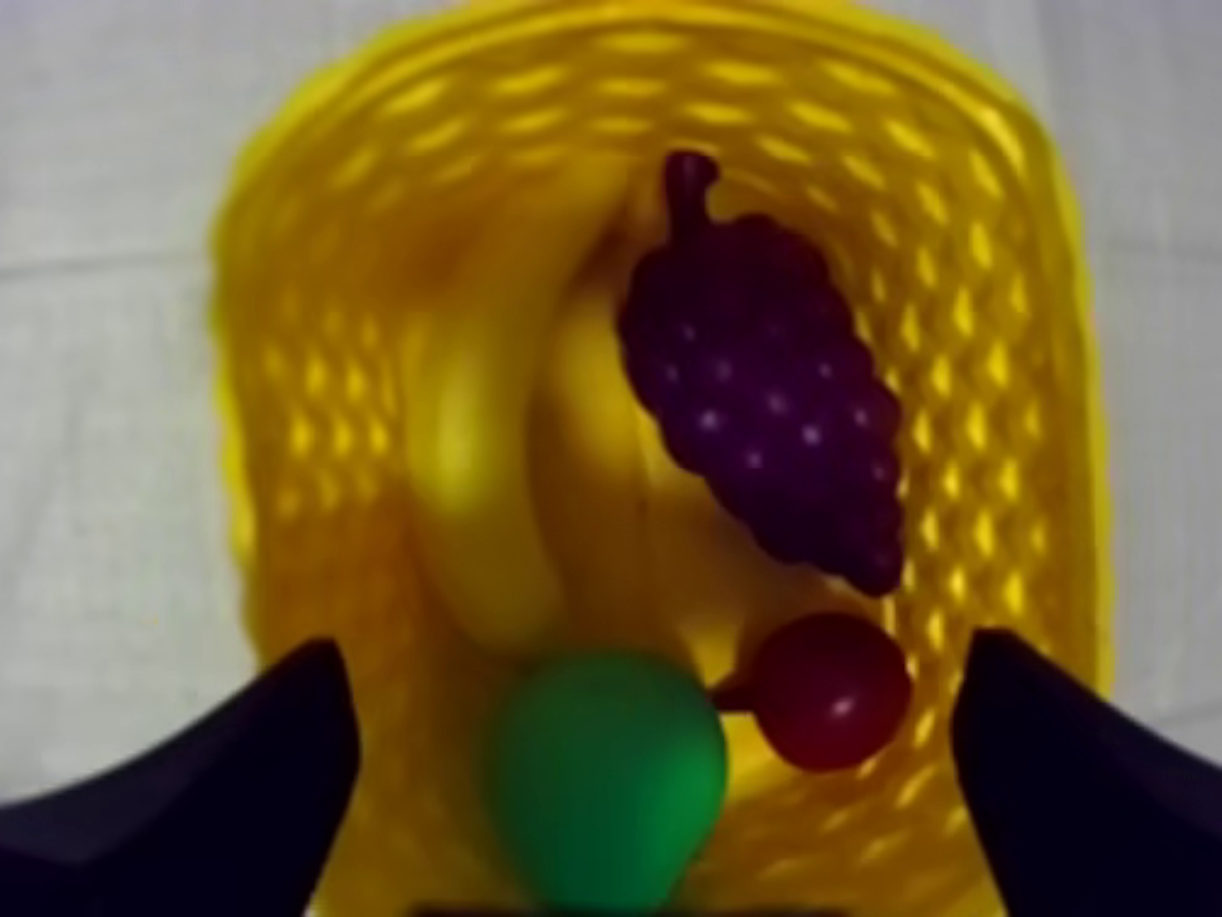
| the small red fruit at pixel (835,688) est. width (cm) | 4 |
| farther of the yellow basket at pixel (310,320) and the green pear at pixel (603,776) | green pear |
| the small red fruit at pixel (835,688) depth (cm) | 24 |
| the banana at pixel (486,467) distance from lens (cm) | 23 |
